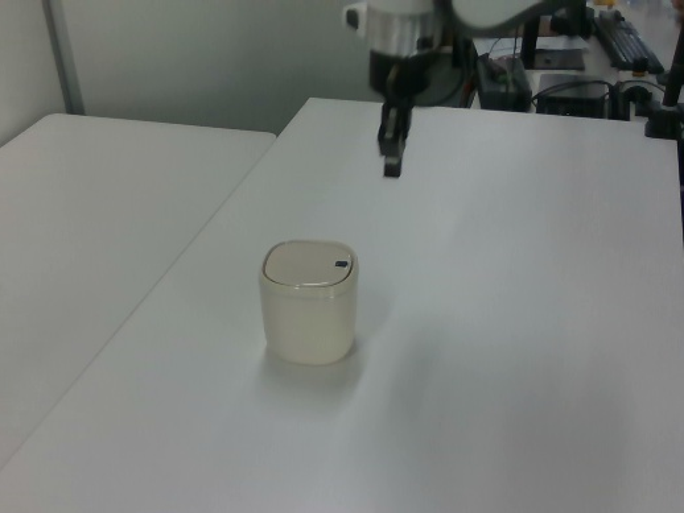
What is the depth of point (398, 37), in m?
0.91
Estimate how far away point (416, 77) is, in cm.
95.1
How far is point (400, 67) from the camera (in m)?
0.94
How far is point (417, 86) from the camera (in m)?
0.96
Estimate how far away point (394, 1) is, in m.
0.89
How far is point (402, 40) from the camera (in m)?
0.91
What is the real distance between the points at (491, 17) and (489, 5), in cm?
1.3
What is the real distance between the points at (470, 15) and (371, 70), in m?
0.20
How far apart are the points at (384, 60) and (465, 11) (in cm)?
16.5
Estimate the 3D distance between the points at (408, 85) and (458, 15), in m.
0.16
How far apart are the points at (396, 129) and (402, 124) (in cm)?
1.0
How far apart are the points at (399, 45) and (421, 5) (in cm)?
4.9
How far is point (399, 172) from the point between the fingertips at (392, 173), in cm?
1.4
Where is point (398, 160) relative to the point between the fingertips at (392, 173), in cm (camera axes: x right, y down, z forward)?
0.3, -1.3, -2.5
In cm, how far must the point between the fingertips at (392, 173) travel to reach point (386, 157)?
3.0
